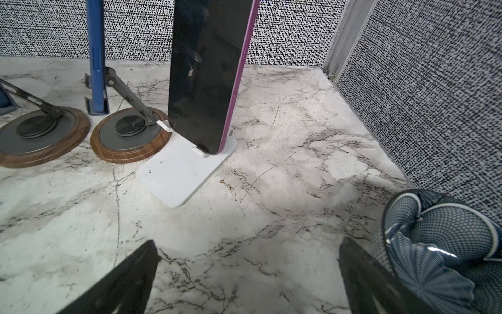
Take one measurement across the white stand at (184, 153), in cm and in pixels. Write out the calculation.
Physical size ≈ 6.3 cm
Edges: (172, 141), (208, 177)
Size in pixels = sqrt((208 - 172)^2 + (177 - 141)^2) = 51 px
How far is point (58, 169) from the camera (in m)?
0.191
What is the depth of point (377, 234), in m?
0.125
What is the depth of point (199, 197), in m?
0.186
